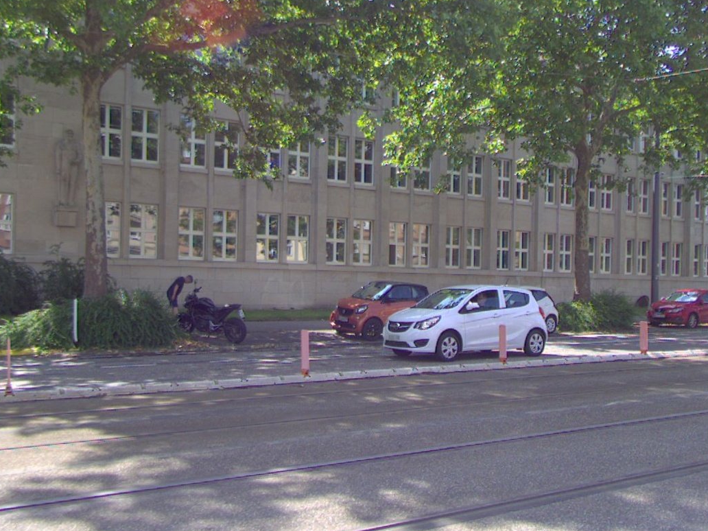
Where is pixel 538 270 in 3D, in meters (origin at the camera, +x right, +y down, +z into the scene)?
(9.74, 0.28, 36.21)

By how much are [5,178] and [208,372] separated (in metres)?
16.0

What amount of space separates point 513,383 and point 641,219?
34984mm

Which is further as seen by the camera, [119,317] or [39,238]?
[39,238]

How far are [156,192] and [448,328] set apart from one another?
16.0 m

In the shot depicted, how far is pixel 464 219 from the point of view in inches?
1335

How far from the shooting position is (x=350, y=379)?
10.1 metres

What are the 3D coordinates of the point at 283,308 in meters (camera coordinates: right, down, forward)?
(-2.48, 1.44, 23.46)

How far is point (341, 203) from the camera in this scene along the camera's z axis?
30.1 metres

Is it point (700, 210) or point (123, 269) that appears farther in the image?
point (700, 210)

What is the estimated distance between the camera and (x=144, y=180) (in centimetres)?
2541

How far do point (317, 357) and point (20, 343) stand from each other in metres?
6.34

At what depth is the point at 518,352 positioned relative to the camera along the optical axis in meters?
14.1

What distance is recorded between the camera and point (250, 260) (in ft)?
89.5

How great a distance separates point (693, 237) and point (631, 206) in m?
6.71

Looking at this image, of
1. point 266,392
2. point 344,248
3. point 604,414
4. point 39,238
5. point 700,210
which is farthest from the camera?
point 700,210

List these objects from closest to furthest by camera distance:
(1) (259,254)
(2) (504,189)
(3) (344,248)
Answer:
(1) (259,254), (3) (344,248), (2) (504,189)

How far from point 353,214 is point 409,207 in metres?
2.98

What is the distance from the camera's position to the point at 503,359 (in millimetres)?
12306

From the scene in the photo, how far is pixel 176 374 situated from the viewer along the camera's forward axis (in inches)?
421

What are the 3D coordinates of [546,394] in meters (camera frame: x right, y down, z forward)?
(2.55, 1.66, 9.11)

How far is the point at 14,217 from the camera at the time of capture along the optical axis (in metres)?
22.7

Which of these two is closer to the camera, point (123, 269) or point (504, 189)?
point (123, 269)
